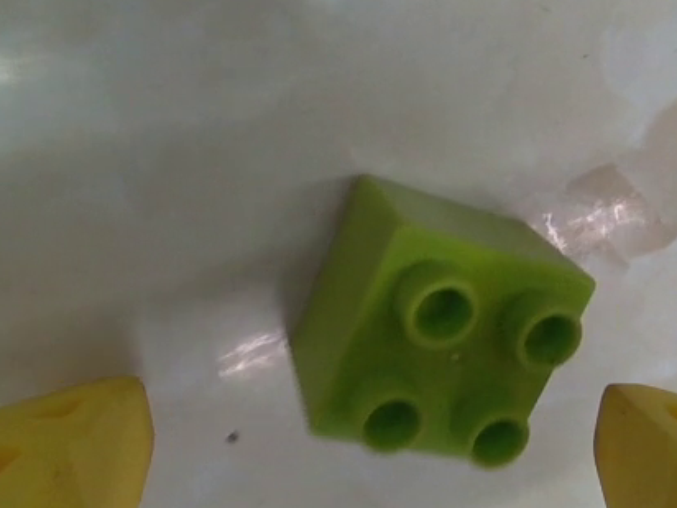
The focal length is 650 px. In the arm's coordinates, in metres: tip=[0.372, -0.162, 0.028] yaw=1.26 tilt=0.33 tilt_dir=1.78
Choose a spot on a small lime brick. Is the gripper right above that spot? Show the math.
Small lime brick: at (436, 329)
Spot straight below the gripper: (374, 414)
Offset right in the picture ~ 0.005 m
Offset up in the picture ~ 0.018 m
Picture right, in the arm's axes = (cos(yaw), sin(yaw)) = (cos(1.26), sin(1.26)) = (0.306, 0.952)
Picture up, in the arm's axes = (-sin(yaw), cos(yaw)) = (-0.952, 0.306)
Move = offset right * picture right + offset up * picture up = 0.005 * (0.306, 0.952) + 0.018 * (-0.952, 0.306) = (-0.016, 0.010) m
Target = tip + move = (0.372, -0.162) + (-0.016, 0.010) = (0.356, -0.152) m
Distance to move = sqrt((-0.016)**2 + 0.010**2) = 0.019 m
Lined up (within 0.02 m)? 0.019 < 0.02, so yes
